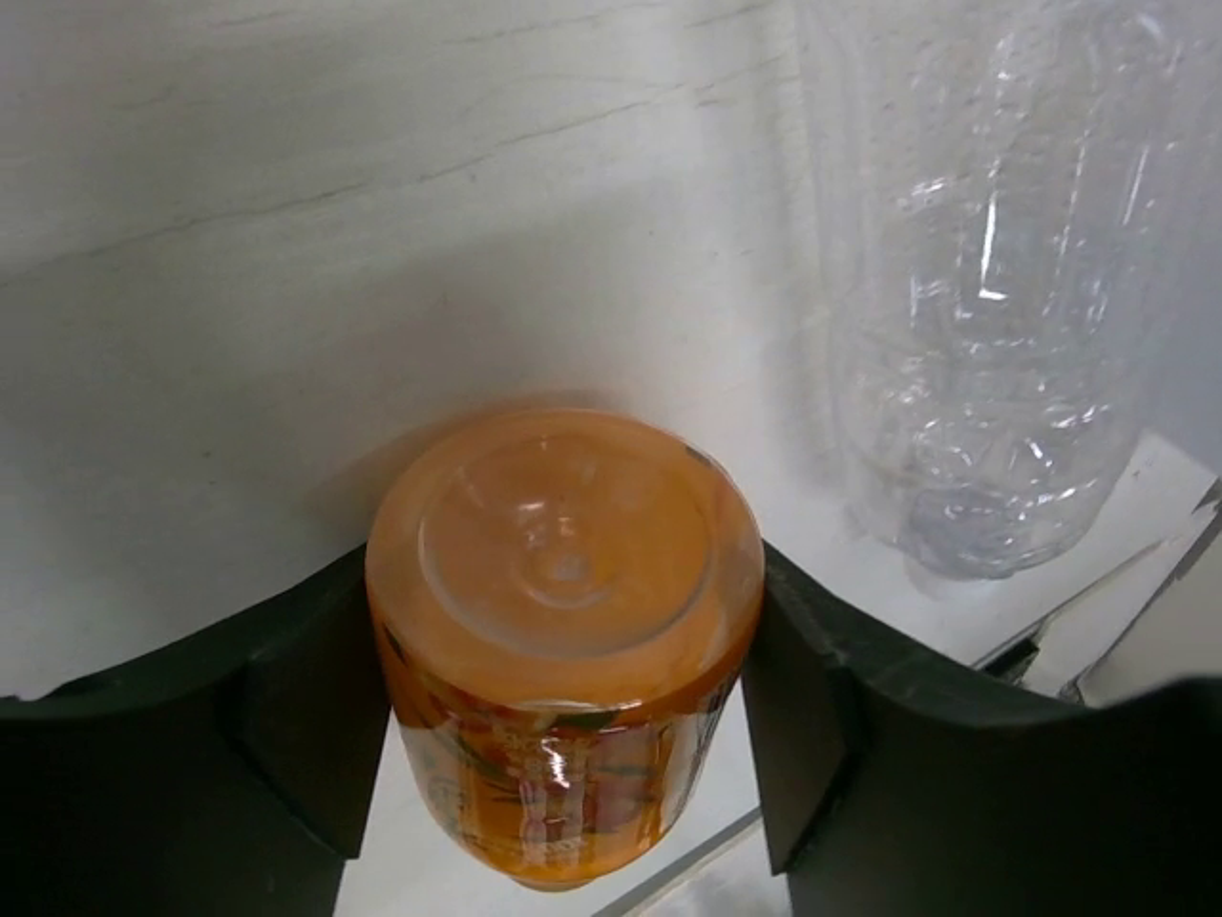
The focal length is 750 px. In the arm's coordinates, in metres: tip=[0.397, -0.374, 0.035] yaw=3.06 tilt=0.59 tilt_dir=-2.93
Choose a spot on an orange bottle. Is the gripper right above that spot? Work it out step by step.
Orange bottle: pixel (566, 562)
Spot straight below the gripper: (569, 550)
Gap right in the image ≈ -0.013 m
Gap up in the image ≈ 0.025 m
Image right, in the arm's axes = (cos(yaw), sin(yaw)) = (cos(3.06), sin(3.06)) = (-0.997, 0.082)
Image up, in the arm's axes = (-sin(yaw), cos(yaw)) = (-0.082, -0.997)
Move = gap right · image right + gap up · image up = -0.013 · (-0.997, 0.082) + 0.025 · (-0.082, -0.997) = (0.011, -0.026) m
Goal = tip + move = (0.397, -0.374) + (0.011, -0.026) = (0.408, -0.400) m
Distance to move = √(0.011² + (-0.026)²) = 0.028 m
Lined up (within 0.02 m)? 0.028 ≥ 0.02, so no
